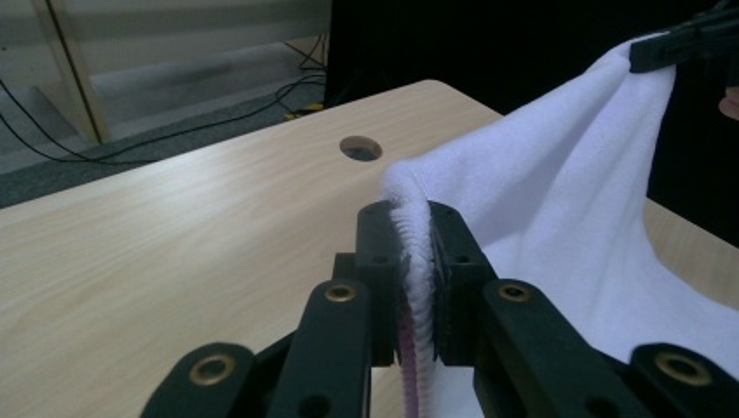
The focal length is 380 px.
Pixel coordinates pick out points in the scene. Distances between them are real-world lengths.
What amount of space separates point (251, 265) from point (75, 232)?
135 mm

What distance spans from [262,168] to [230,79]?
1.59 metres

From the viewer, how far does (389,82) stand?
1.43m

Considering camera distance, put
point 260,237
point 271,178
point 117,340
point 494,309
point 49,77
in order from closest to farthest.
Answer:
1. point 494,309
2. point 117,340
3. point 260,237
4. point 271,178
5. point 49,77

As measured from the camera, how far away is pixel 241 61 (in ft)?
6.17

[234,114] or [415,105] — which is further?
[234,114]

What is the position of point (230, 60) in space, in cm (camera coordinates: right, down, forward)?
(-69.0, -74.3, 187.2)

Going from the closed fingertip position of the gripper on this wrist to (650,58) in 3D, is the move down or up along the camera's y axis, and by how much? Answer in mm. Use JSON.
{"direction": "up", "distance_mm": 121}

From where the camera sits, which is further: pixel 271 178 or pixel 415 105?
pixel 415 105

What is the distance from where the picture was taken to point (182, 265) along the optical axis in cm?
28.3

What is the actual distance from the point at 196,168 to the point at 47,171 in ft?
3.79

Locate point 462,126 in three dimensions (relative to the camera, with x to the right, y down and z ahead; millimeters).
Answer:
(127, -114, 518)

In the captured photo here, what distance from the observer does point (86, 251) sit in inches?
10.86

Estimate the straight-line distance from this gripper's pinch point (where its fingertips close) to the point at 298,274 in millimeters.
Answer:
199

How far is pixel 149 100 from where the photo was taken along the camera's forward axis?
4.989ft

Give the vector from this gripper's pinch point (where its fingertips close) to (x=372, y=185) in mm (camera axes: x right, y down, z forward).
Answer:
(-7, -32, 277)

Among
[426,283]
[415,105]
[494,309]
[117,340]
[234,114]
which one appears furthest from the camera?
[234,114]

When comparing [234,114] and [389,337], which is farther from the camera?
[234,114]

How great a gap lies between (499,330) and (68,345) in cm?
27.1

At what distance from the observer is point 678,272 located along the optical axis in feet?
1.25

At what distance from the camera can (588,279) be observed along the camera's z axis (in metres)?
0.28

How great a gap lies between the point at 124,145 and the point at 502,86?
126.6 centimetres

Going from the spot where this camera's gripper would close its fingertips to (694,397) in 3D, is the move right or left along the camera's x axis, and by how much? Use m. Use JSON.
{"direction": "right", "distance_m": 0.033}

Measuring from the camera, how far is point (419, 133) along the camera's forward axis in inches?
19.05

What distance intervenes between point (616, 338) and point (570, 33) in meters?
0.84

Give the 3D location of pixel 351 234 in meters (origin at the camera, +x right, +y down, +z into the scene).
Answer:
(-0.017, 0.022, 0.337)

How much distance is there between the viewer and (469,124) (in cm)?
52.7
